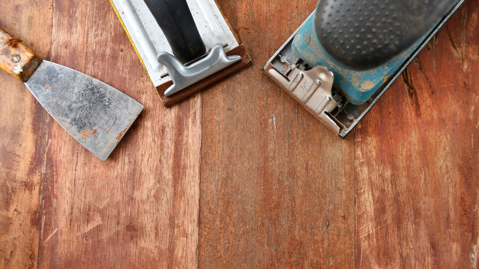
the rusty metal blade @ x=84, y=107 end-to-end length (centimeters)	9.9
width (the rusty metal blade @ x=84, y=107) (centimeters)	5.5
